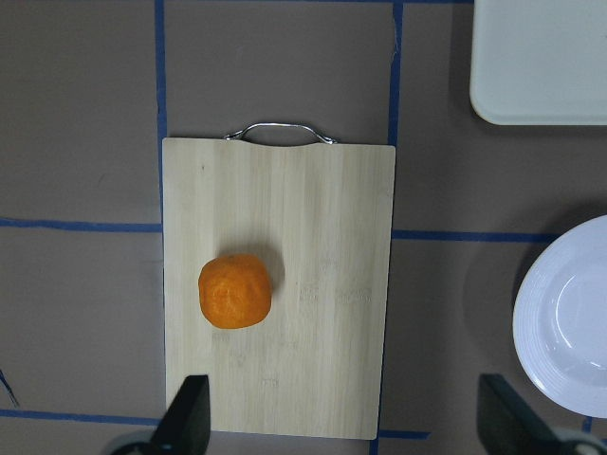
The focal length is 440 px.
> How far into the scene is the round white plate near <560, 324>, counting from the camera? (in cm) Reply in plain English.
In this image, the depth of the round white plate near <560, 324> is roughly 46.7cm.
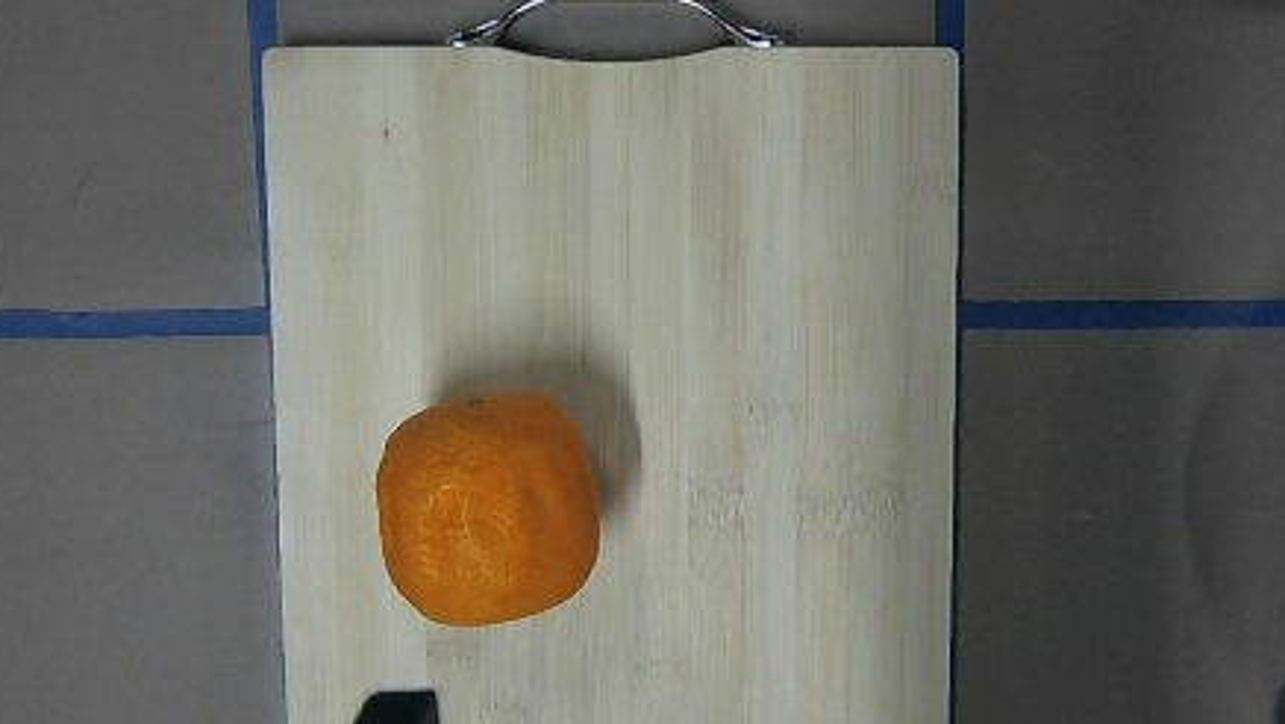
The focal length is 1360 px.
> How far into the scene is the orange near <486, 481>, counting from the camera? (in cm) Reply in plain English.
In this image, the depth of the orange near <486, 481> is roughly 42.0cm.
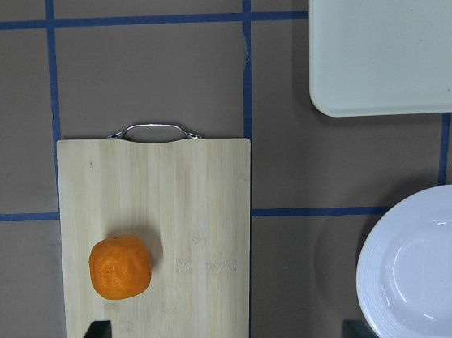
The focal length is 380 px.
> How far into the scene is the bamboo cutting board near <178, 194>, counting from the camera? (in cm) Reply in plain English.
In this image, the depth of the bamboo cutting board near <178, 194> is roughly 47.4cm.
